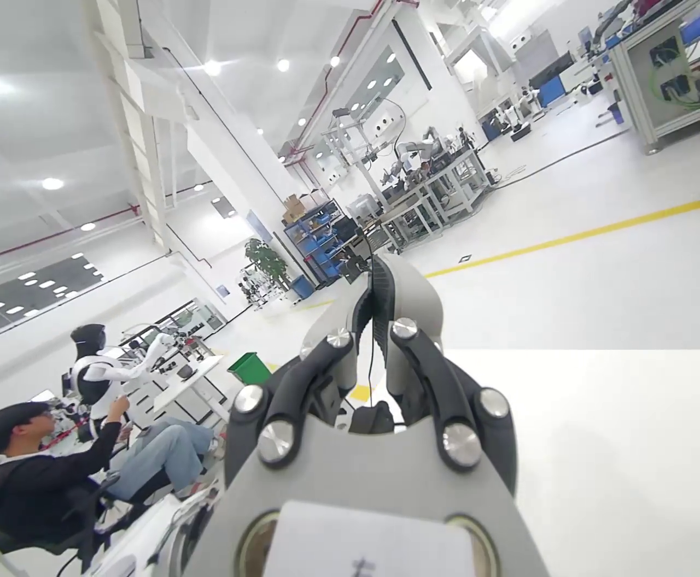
[request] Compute the depth of the spot at pixel [657, 65] in camera coordinates. (Unit: metres)
[reply] 1.82 m.
[request] What distance separates the spot at pixel [126, 263] from the camera, in metres?
[reply] 5.65 m.
[request] So how far away from us is the spot at pixel [289, 261] in this picture, in metres?
[reply] 5.31 m.
[request] How far is the spot at pixel [124, 14] from me, looking through this camera, in metres?
[reply] 3.29 m.
[request] What is the depth value of the spot at pixel [337, 177], in metres?
[reply] 6.26 m.
